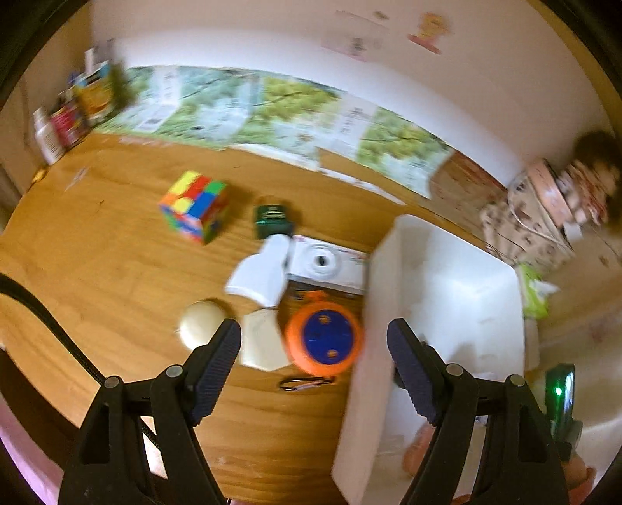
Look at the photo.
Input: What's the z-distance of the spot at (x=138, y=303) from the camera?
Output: Roughly 8.4 inches
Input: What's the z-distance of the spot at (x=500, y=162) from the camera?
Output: Roughly 12.9 inches
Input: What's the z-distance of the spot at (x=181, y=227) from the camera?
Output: Roughly 9.5 inches
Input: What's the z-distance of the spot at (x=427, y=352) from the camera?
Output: Roughly 3.1 inches
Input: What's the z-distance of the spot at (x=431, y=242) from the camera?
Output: Roughly 10.9 inches
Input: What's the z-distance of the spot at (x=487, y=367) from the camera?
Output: Roughly 10.8 inches
